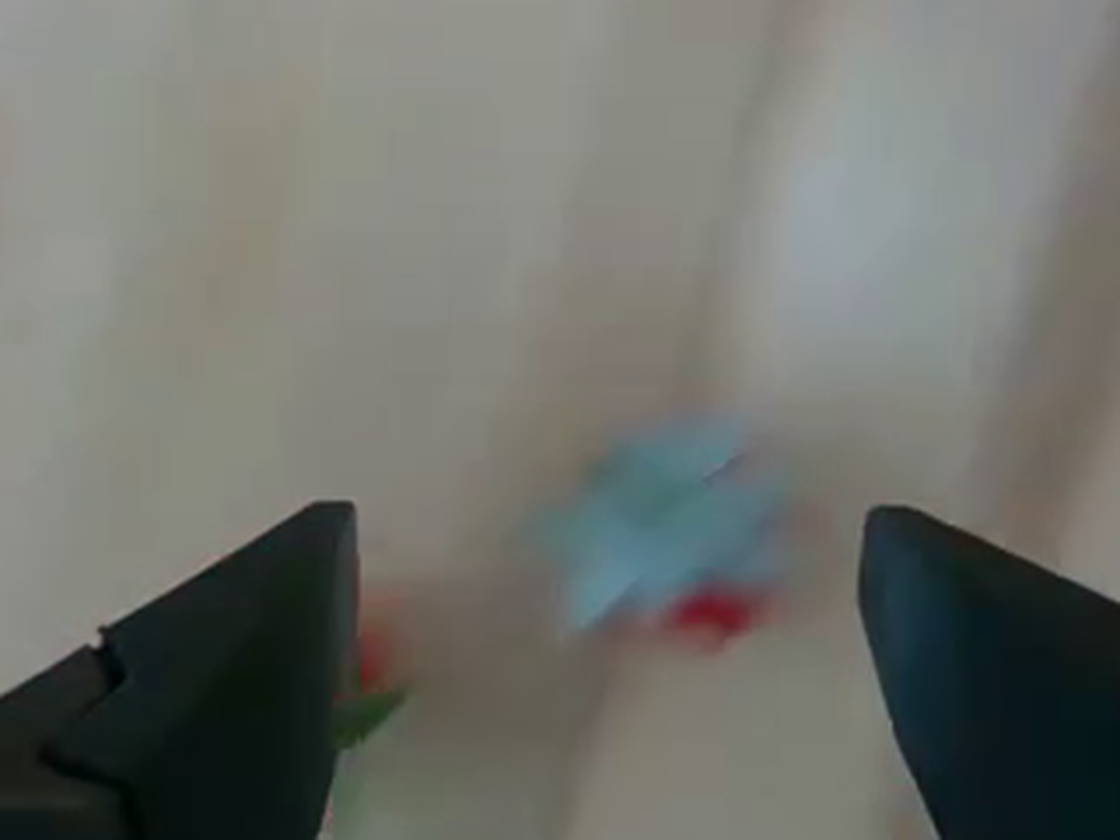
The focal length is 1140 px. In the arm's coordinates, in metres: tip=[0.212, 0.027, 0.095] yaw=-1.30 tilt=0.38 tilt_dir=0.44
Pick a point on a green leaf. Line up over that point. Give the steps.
Green leaf: pixel (659, 544)
Where the gripper would land: (605, 471)
Offset right in the picture ~ 0.010 m
Offset up in the picture ~ -0.013 m
Picture right, in the arm's axes = (cos(yaw), sin(yaw)) = (cos(-1.30), sin(-1.30)) = (0.267, -0.964)
Picture up, in the arm's axes = (-sin(yaw), cos(yaw)) = (0.964, 0.267)
Move = offset right * picture right + offset up * picture up = 0.010 * (0.267, -0.964) + (-0.013) * (0.964, 0.267) = (-0.010, -0.013) m
Target = tip + move = (0.212, 0.027) + (-0.010, -0.013) = (0.202, 0.014) m
Distance to move = sqrt((-0.010)**2 + (-0.013)**2) = 0.016 m
Lined up before the move (within 0.02 m)? 0.016 < 0.02, so yes
